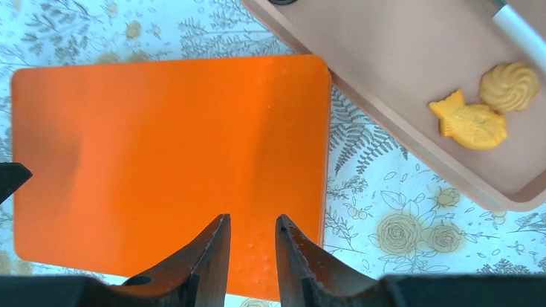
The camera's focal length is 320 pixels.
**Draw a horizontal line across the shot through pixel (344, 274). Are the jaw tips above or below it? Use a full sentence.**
In the shot, the jaw tips are above pixel (344, 274).

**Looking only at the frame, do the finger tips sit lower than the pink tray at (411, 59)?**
Yes.

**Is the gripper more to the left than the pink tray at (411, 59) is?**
Yes.

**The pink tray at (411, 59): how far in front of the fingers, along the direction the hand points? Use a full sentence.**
The gripper's remaining advance to be level with the pink tray at (411, 59) is 184 mm.

